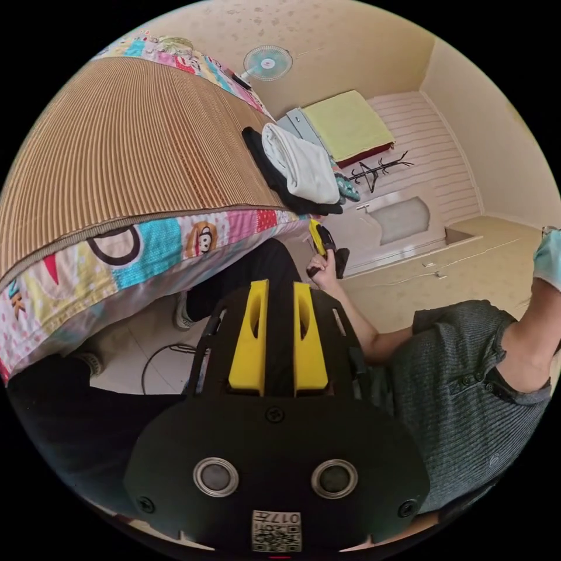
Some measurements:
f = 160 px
Q1. From the camera, how far is the bed near [145, 246], in cm?
A1. 19.9 centimetres from the camera.

Q2. From the camera, how far is the point at [182, 228], in cm?
A2. 25.6 centimetres from the camera.

Q3. From the camera, how far is the black garment near [266, 166], in cm?
A3. 57.1 centimetres from the camera.

Q4. From the camera, how far is the point at [426, 269], in cm?
A4. 122.4 centimetres from the camera.

Q5. From the camera, how far is the point at [205, 150], in cm?
A5. 33.4 centimetres from the camera.

